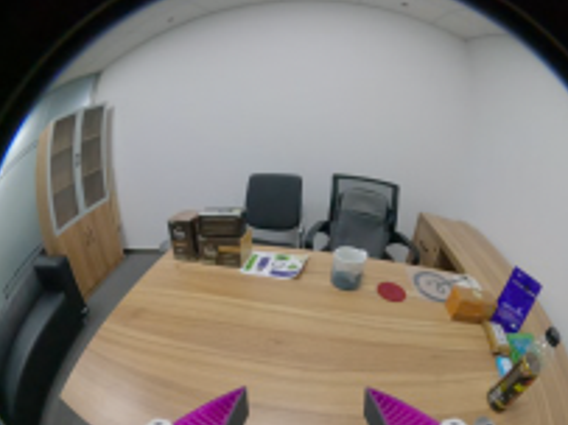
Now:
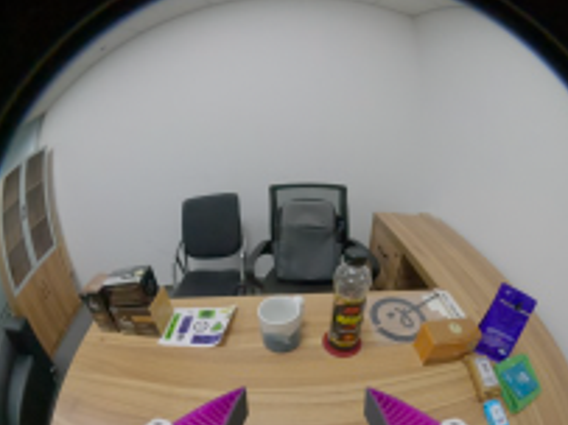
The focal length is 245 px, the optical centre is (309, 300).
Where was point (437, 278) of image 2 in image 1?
[467, 267]
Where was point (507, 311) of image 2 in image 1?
[518, 291]
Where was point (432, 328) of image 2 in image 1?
[460, 290]
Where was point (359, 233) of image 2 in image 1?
[405, 229]
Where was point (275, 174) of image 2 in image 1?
[336, 166]
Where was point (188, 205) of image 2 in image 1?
[255, 179]
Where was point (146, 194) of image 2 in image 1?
[212, 164]
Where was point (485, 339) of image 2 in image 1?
[500, 312]
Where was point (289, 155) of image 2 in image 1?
[351, 150]
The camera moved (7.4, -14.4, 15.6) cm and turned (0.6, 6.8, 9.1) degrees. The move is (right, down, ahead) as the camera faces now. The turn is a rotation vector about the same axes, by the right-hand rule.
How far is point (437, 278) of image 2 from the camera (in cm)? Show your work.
Match in image 1: (467, 267)
Lens distortion: too large to triangulate
Estimated depth ≈ 78.2 cm
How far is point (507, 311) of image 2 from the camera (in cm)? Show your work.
Match in image 1: (518, 291)
Lens distortion: too large to triangulate
Estimated depth ≈ 43.5 cm
